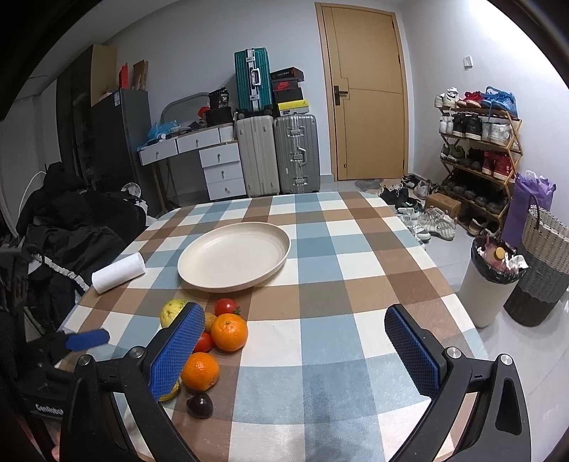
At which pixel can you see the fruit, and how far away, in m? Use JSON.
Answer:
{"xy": [229, 332], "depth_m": 0.204}

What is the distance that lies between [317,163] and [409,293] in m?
1.629

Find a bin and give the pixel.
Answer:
(493,281)

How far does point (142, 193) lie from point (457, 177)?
276.9cm

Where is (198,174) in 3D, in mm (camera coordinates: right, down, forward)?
(-1048, -782, 2116)

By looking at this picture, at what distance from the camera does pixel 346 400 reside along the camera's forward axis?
16.0 centimetres

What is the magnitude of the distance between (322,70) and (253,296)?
228.5cm

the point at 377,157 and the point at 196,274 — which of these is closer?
the point at 196,274

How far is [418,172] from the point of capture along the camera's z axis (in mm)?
2070

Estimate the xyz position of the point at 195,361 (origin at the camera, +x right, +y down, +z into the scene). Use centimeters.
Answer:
(-9.0, 10.4, 16.5)

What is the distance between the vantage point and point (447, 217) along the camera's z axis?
1099 millimetres

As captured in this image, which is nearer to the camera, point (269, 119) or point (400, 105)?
point (269, 119)

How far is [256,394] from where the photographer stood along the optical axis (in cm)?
17.2

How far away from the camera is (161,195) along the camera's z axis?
6.408 ft

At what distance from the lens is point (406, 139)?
2015 millimetres

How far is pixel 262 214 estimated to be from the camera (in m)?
0.534

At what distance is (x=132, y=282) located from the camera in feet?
1.085

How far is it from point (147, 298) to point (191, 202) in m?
2.078

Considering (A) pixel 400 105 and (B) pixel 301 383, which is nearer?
(B) pixel 301 383
